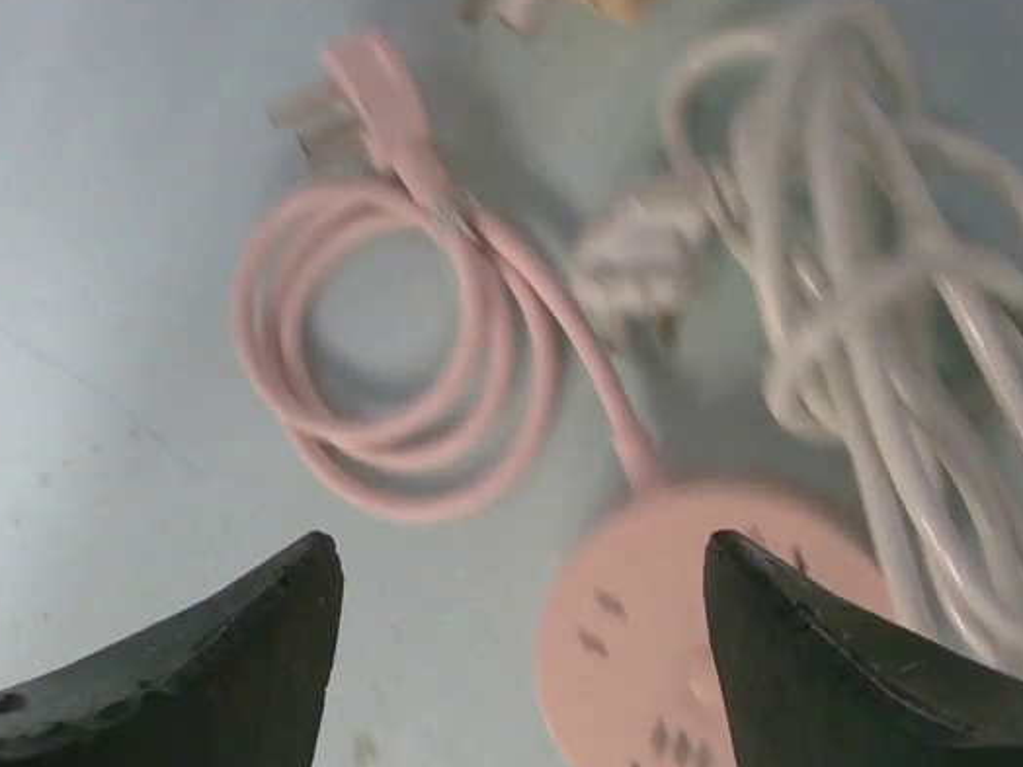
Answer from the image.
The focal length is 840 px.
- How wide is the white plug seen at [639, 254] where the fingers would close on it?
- 3.7 cm
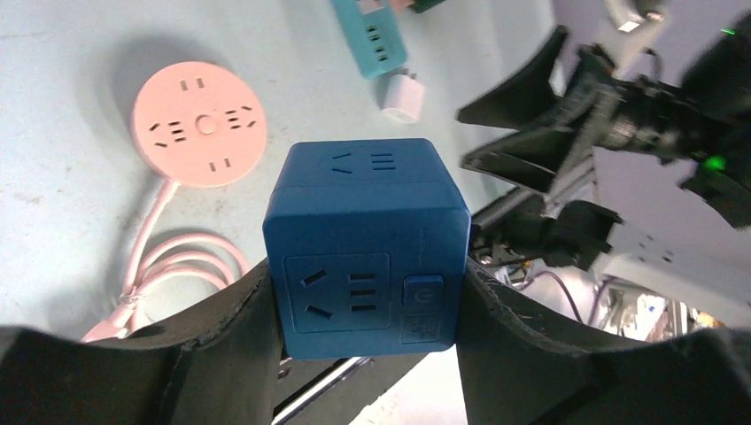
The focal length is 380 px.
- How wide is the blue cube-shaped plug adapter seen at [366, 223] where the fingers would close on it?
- 5.7 cm
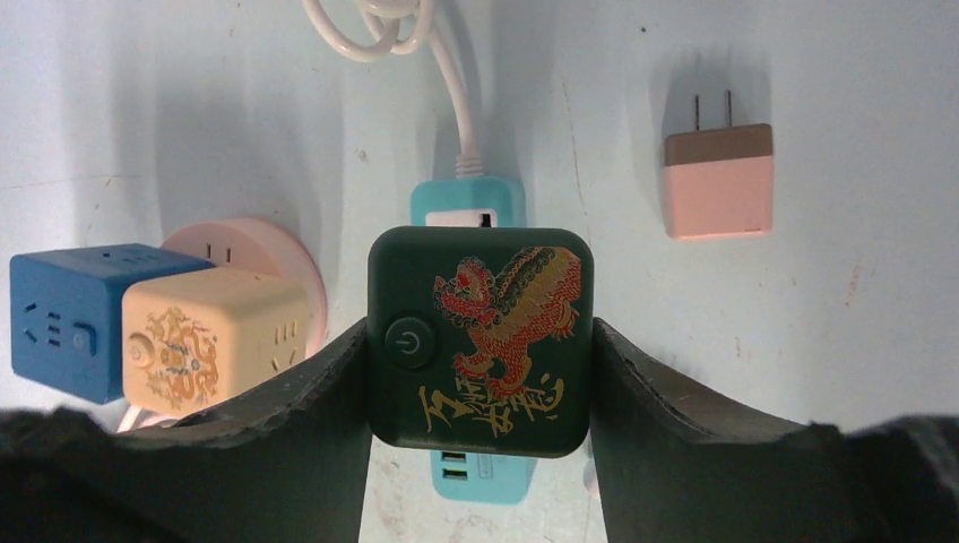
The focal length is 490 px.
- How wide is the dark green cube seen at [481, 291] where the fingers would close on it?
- 5.4 cm
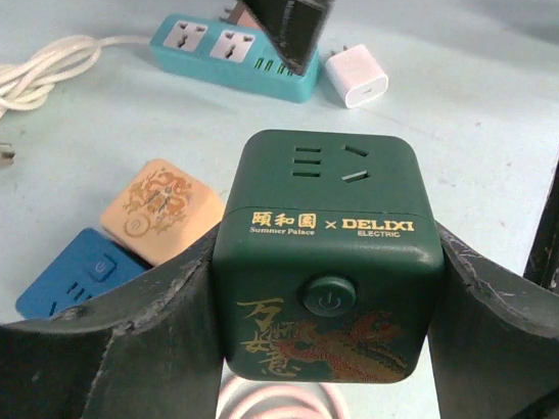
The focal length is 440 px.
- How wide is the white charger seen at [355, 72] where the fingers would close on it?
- 4.4 cm
